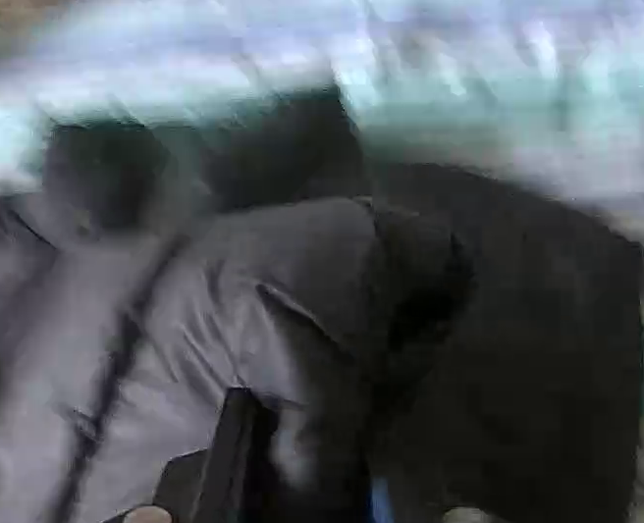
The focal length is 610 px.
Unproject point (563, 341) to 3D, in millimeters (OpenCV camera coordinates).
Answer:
(96, 32, 226)

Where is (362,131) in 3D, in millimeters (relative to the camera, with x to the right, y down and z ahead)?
(28, -89, 412)

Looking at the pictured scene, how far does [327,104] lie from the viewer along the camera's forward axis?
1.187 ft

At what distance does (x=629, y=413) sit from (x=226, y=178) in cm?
23.2

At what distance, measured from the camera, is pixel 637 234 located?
0.307 meters

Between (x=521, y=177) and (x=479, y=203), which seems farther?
(x=521, y=177)

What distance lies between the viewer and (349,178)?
1.068ft

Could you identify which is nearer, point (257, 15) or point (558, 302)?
point (558, 302)

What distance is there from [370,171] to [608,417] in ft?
0.590

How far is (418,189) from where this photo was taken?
301mm

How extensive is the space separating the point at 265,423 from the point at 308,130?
267mm

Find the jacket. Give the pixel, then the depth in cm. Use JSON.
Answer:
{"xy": [289, 313], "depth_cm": 11.3}

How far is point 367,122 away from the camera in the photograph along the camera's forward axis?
16.51 inches

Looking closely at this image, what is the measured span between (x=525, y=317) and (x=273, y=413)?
15.8 centimetres

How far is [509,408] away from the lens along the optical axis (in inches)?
8.16

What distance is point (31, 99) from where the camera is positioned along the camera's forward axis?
0.534 metres

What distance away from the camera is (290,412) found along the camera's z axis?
10.2 cm
